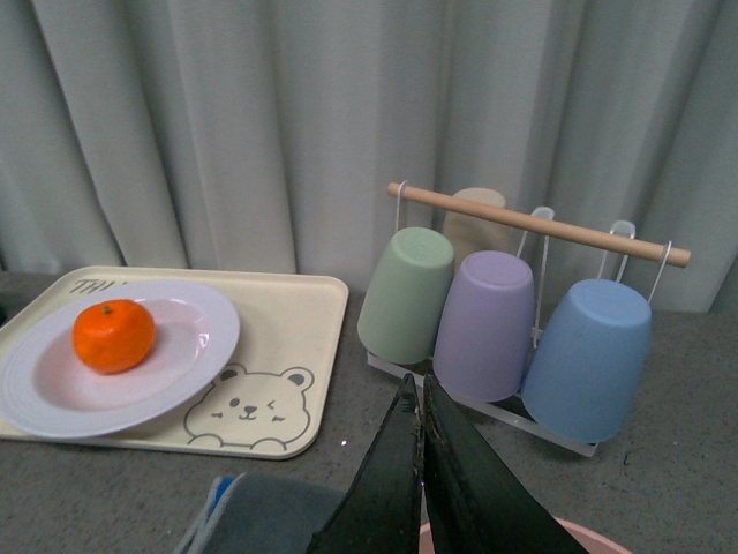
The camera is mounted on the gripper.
> Which of the point at (390, 151) and the grey cloth at (271, 513) is at the front, depth-wise?
a. the grey cloth at (271, 513)
b. the point at (390, 151)
a
> Which of the point at (584, 107) and the point at (12, 202) is at the front, depth-wise?
a. the point at (12, 202)
b. the point at (584, 107)
b
> Which of the point at (266, 341) and the point at (258, 449) is at the front, depth-wise?
a. the point at (266, 341)
b. the point at (258, 449)
b
